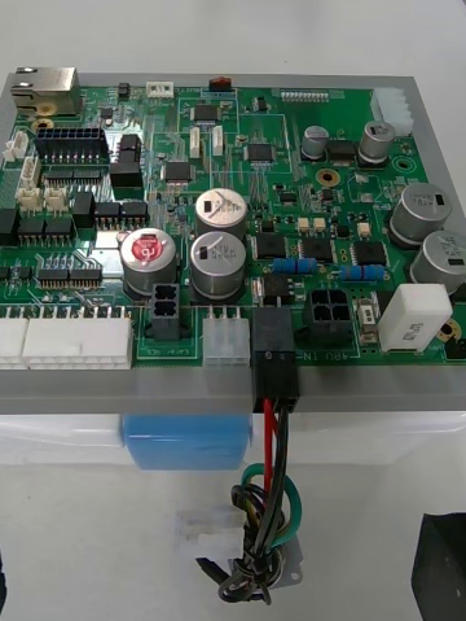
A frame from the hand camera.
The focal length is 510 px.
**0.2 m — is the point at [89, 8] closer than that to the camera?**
No.

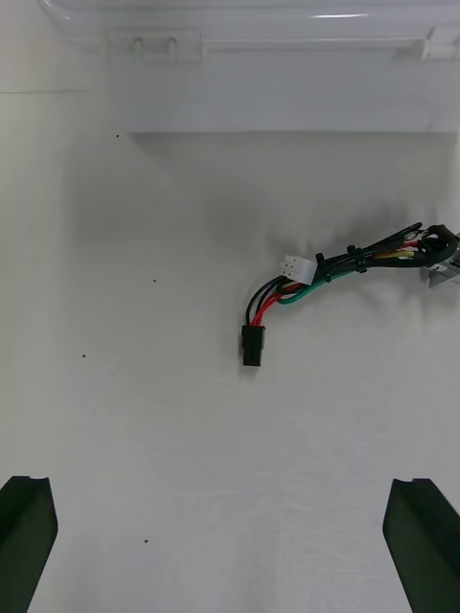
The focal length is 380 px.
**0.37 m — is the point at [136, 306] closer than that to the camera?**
Yes.

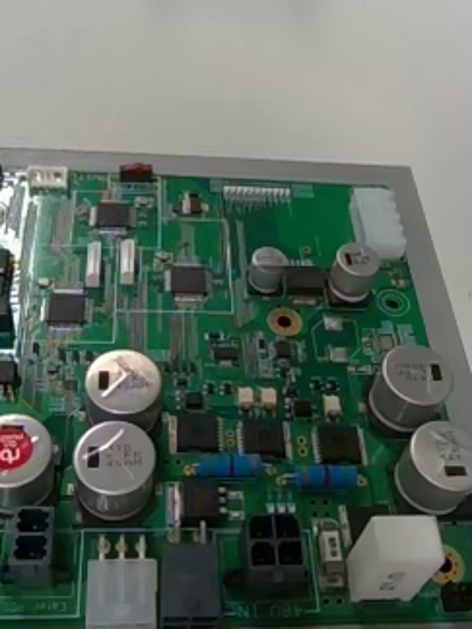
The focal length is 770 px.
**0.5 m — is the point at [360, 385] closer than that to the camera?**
Yes.

